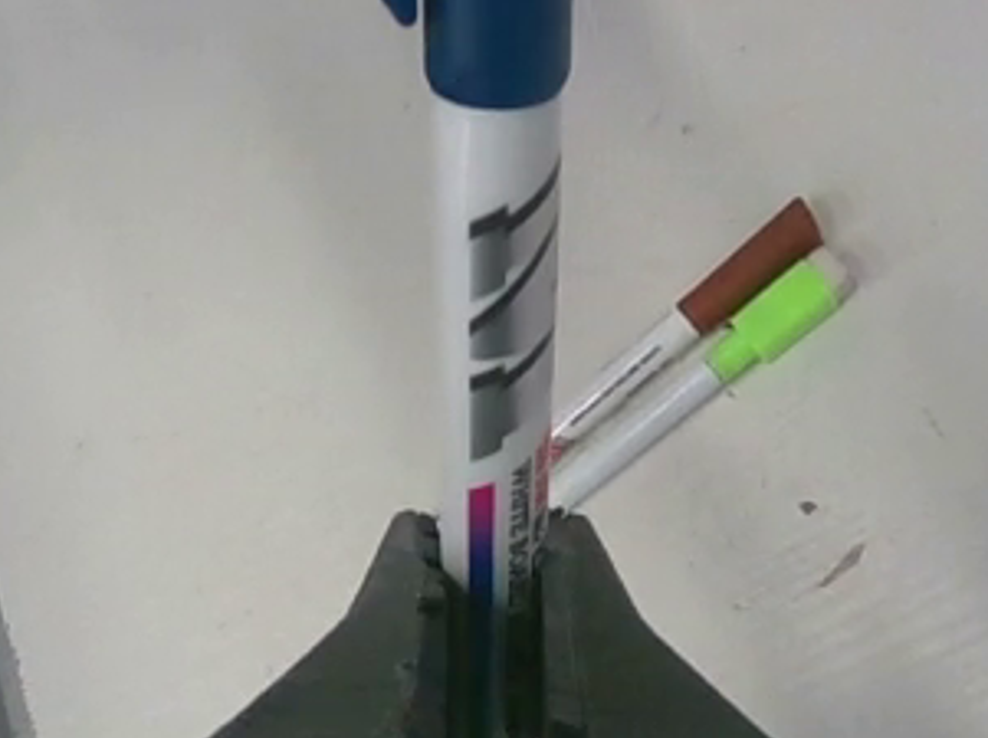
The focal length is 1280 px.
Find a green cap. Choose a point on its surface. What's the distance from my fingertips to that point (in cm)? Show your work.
Where the fingertips would meet: at (501, 544), depth ≈ 14.9 cm
Green cap: at (782, 316), depth ≈ 31.7 cm
Ahead = object depth − fingertip depth = 31.7 − 14.9 = 16.8 cm
Right of the fingertips ≈ 6.8 cm
Down from the fingertips ≈ -3.7 cm
Straight-line distance = √(ahead² + right² + down²) = √(16.8² + 6.8² + (-3.7)²) = 18.5 cm
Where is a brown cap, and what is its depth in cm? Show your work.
Position in the image: (789, 234)
Edge pixels: (687, 319), (812, 218)
Size in pixels = √((812 − 687)² + (319 − 218)²) = 161 px
Real size ≈ 4.0 cm
Depth = focal length × real size / size in pixels = 1280 × 4.0 / 161 = 31.8 cm
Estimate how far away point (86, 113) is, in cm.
43.4
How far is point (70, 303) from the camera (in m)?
0.415
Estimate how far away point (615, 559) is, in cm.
32.8
